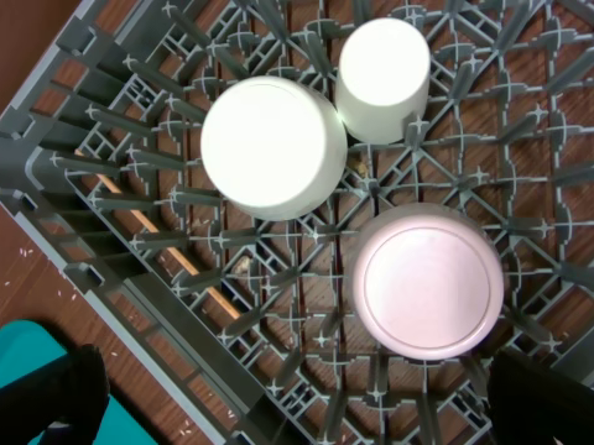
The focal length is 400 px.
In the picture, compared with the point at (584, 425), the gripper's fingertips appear higher.
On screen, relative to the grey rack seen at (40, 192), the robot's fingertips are lower.
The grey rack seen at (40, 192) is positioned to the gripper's left.
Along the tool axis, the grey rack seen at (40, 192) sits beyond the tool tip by 11 in.
